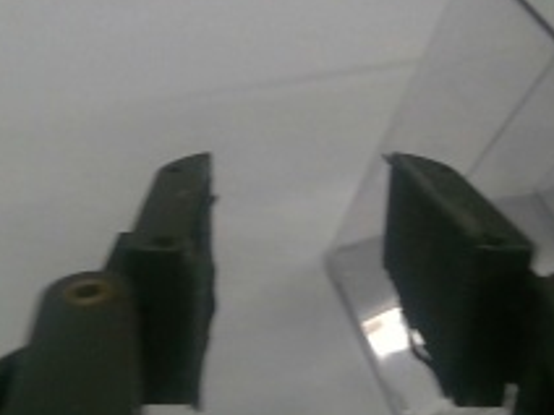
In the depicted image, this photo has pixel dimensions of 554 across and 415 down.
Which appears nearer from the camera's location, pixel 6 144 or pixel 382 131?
pixel 6 144

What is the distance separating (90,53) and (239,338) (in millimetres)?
122

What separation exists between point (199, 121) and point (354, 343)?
0.092 metres

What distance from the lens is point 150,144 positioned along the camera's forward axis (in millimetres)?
189

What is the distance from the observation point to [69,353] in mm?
61

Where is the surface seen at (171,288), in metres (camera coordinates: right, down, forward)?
(-0.014, 0.011, 0.076)

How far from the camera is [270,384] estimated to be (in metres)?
0.151

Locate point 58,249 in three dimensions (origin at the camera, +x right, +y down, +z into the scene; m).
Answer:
(-0.064, 0.012, 0.162)

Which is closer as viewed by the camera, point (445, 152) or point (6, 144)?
point (445, 152)

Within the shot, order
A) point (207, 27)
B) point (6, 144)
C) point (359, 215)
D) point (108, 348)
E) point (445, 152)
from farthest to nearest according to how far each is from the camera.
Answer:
1. point (207, 27)
2. point (6, 144)
3. point (359, 215)
4. point (445, 152)
5. point (108, 348)

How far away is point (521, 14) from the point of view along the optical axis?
92 millimetres

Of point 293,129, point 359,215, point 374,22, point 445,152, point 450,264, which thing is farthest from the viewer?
point 374,22

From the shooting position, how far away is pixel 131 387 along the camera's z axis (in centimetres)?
5.7

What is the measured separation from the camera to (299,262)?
0.174 m

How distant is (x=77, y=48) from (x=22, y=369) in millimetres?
175

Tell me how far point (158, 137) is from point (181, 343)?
12.4cm

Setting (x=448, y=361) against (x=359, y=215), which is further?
(x=359, y=215)

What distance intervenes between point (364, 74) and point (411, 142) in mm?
127

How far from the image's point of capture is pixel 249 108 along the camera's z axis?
206mm

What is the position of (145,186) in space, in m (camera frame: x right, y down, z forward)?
(-0.042, -0.007, 0.179)

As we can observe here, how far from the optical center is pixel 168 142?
0.191 metres

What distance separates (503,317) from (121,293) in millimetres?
51

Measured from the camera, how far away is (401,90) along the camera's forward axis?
22.6 cm
